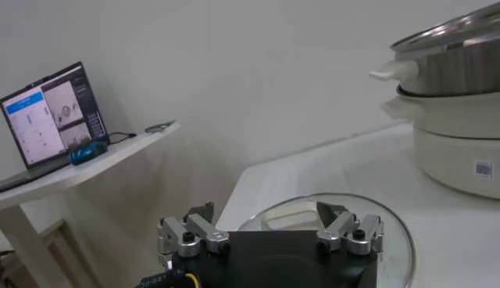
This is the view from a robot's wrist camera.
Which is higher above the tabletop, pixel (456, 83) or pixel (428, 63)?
pixel (428, 63)
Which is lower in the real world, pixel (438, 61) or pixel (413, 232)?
pixel (413, 232)
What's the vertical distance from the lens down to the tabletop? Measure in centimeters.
roughly 25.8 cm
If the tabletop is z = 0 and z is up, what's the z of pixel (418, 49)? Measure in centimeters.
roughly 20.8 cm
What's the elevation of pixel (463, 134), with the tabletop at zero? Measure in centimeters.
roughly 9.4 cm
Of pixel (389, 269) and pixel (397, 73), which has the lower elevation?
pixel (389, 269)
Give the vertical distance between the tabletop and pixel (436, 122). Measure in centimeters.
roughly 10.8 cm
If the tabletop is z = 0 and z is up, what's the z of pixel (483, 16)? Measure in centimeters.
roughly 20.3 cm
